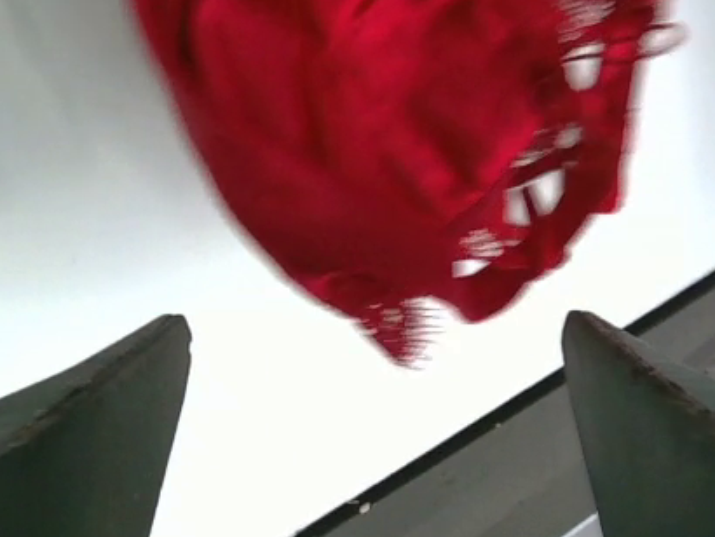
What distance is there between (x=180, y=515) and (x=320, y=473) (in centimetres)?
5.7

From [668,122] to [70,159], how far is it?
0.24m

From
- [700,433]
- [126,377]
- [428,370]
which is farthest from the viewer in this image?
[428,370]

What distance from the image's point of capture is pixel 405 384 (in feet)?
0.93

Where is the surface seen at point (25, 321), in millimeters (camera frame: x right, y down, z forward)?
(-95, 15, 196)

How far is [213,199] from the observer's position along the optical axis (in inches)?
8.10

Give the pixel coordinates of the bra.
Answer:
(412, 51)

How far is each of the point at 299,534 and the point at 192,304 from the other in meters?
0.13

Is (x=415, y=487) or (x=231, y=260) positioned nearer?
(x=231, y=260)

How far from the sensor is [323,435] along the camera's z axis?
10.78 inches

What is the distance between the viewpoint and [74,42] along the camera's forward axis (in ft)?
0.55

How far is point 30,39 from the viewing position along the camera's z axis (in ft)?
0.54

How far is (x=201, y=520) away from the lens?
264 mm

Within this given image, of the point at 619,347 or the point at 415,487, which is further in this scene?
the point at 415,487

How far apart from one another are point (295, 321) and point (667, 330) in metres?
0.22

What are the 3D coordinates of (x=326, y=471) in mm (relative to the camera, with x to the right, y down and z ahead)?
(-12, 84, 285)

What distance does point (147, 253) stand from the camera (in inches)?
8.02

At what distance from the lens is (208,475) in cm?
25.5
